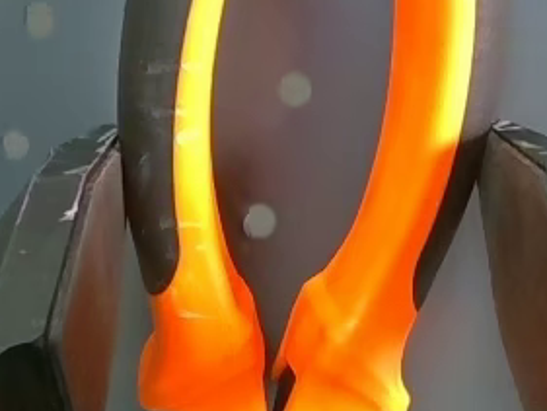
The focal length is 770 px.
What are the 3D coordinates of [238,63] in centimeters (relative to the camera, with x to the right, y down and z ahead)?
(-0.6, -2.6, 13.6)

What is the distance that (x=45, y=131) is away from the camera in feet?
0.477

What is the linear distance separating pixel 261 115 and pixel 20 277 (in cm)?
5.9

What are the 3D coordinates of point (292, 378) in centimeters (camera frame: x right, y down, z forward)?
(0.3, 2.7, 12.8)

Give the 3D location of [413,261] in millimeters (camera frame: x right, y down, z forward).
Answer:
(21, 8, 121)

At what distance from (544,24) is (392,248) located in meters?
0.044

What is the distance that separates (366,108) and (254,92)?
0.066ft

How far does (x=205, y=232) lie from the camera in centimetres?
12.1

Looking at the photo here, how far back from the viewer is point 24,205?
4.06 inches

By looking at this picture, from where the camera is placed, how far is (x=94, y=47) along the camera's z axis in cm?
13.9

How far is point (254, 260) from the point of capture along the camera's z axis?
5.67 inches

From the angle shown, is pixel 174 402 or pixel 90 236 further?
pixel 174 402

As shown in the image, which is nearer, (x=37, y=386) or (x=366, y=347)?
(x=37, y=386)

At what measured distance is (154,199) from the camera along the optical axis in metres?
0.118

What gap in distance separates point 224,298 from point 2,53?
0.212 ft

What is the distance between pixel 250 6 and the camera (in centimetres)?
13.3

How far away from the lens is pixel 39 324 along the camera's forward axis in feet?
0.281

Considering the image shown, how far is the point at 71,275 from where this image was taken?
0.092 m

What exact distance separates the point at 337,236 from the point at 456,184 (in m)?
0.027

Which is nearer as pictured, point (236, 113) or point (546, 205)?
point (546, 205)
